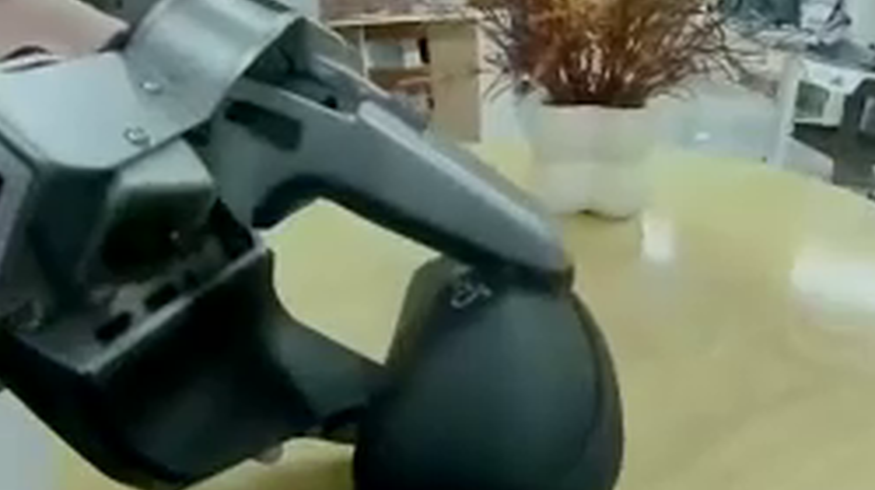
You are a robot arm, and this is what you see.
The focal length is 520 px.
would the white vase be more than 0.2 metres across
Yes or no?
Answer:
no
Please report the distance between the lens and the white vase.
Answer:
0.341 metres
